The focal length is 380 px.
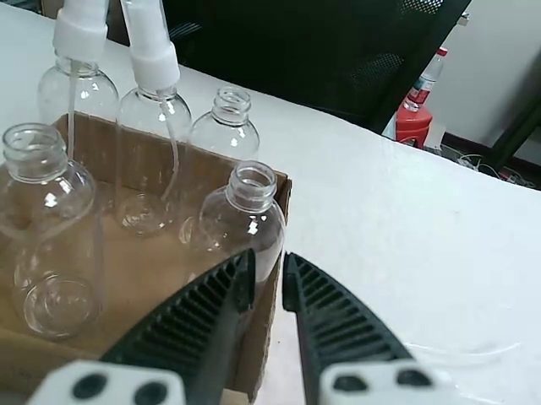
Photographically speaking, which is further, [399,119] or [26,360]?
[399,119]

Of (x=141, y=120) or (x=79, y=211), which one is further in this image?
(x=141, y=120)

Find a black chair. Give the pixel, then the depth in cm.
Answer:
[339, 59], 55.5 cm

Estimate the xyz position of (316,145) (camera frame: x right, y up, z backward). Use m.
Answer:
(0.040, 0.060, -0.398)

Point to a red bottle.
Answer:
(417, 118)

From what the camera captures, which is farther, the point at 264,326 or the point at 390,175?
the point at 390,175

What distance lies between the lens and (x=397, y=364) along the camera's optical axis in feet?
0.255

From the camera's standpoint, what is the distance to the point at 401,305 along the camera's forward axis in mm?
270

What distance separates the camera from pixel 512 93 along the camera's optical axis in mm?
2050

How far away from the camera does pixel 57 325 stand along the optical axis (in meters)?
0.188

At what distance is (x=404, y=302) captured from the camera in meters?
0.274

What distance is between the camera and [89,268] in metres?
0.184

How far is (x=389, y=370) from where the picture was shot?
7.6 cm

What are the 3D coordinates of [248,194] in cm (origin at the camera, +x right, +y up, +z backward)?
(-1.2, 0.3, -14.6)

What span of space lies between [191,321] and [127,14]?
0.137 meters

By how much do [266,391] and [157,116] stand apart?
0.508 ft

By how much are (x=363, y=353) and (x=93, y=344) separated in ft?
0.524

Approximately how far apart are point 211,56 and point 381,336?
578 mm

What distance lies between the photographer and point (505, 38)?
6.165 ft
